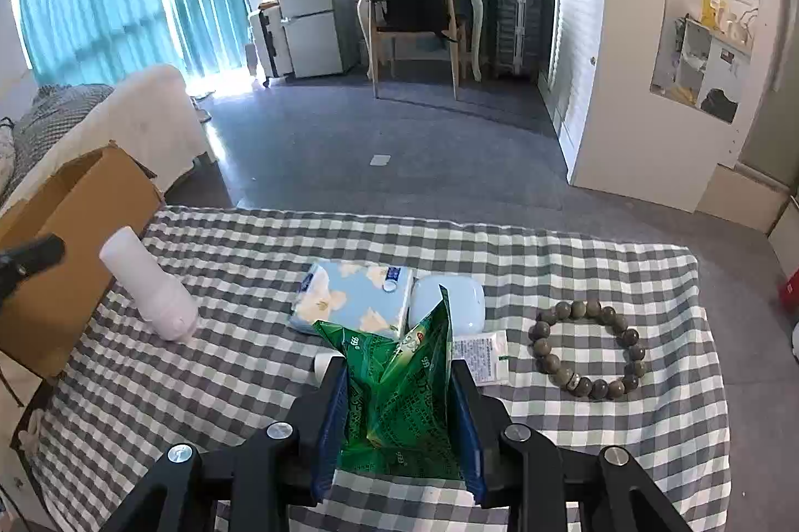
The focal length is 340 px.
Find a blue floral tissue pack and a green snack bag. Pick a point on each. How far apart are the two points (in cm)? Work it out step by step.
Blue floral tissue pack: at (360, 296), depth ≈ 21.7 cm
Green snack bag: at (397, 420), depth ≈ 9.9 cm
Difference in the image plane ≈ 4.1 cm
Depth difference = 21.7 − 9.9 = 11.8 cm
Straight-line distance = √(difference in the image plane² + depth difference²) = √(4.1² + 11.8²) = 12.5 cm
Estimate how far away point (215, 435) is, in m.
0.182
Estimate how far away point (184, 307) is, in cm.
22.9
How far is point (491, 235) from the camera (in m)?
0.259
